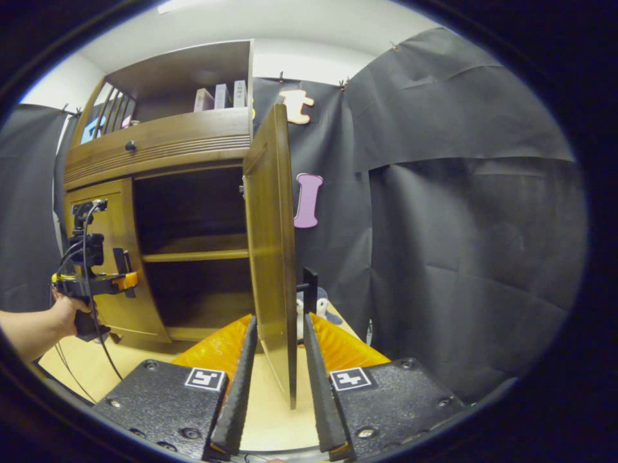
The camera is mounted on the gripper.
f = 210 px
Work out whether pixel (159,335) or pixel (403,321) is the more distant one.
pixel (403,321)

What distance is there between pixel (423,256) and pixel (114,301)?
37.5 inches

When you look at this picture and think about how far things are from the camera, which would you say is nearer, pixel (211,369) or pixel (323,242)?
pixel (211,369)

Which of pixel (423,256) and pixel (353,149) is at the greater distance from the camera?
pixel (353,149)

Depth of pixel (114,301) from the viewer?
13.3 inches

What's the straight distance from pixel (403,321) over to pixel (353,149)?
40.7 inches

